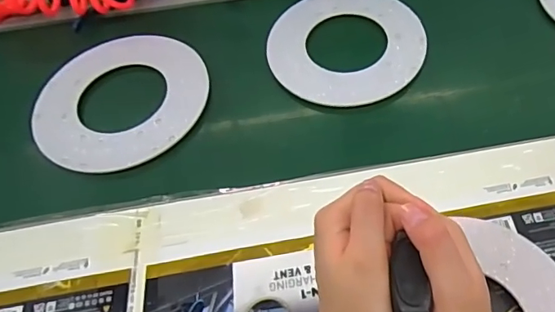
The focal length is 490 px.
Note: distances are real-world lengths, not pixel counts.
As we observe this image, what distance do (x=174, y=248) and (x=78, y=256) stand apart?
0.09 m

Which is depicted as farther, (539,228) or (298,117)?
(298,117)

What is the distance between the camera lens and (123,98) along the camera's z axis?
1.978 feet

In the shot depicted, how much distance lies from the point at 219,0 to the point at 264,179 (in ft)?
0.89

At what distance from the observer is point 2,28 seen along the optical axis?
72.2 centimetres

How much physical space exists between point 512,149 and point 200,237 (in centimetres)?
32.3

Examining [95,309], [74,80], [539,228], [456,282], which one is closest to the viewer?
[456,282]

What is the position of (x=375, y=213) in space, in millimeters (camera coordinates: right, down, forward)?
(56, 33, 280)

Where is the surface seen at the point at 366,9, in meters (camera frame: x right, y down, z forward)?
(0.116, -0.190, 0.617)

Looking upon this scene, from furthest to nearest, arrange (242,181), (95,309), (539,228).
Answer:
(242,181) > (95,309) > (539,228)

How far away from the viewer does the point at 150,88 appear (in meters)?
0.61

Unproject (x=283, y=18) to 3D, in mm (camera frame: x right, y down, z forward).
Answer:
(9, -177, 629)

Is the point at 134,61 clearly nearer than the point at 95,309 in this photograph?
No

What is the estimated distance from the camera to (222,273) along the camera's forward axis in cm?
47.8

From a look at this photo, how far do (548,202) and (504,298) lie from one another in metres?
0.11

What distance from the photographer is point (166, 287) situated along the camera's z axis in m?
0.48

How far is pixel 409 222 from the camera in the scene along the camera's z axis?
275 mm

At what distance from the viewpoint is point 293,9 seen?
63.7cm

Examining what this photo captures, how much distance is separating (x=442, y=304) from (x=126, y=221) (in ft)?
1.15

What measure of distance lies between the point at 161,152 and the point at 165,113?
0.171 ft

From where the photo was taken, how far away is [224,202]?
0.51 m

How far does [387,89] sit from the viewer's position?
55.1 cm

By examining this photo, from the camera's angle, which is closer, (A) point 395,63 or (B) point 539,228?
(B) point 539,228
